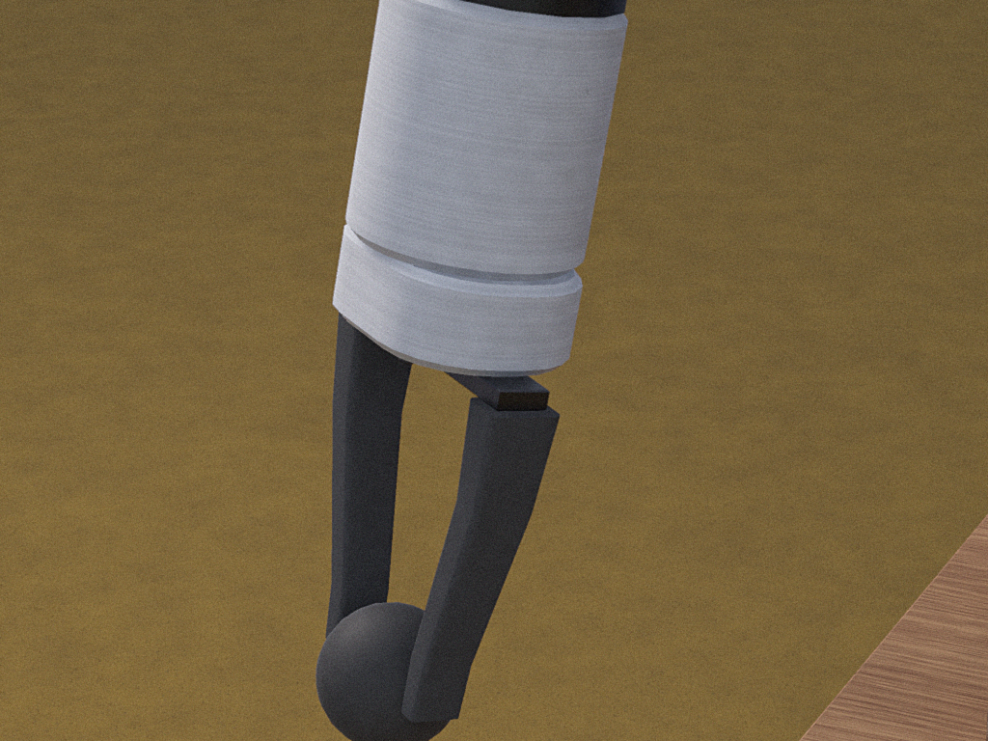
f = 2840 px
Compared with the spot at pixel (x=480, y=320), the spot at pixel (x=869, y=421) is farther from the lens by 2605 millimeters.
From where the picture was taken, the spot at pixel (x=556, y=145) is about 743 millimeters away.
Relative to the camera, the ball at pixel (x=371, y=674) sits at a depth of 797 millimeters.
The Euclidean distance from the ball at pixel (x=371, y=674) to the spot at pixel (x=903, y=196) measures 3456 millimeters.
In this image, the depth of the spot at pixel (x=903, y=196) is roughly 4176 millimeters.
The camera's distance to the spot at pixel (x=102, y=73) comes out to 4876 millimeters.
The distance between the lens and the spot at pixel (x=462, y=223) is 743 millimeters.
